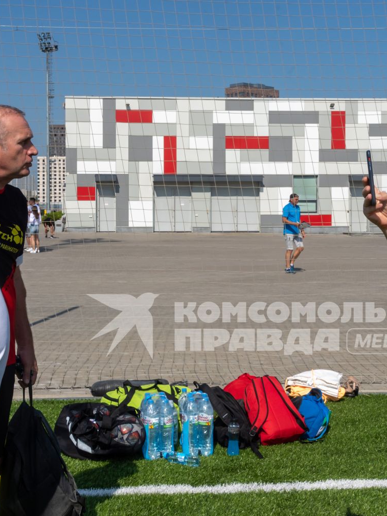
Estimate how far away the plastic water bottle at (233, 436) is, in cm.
533.2
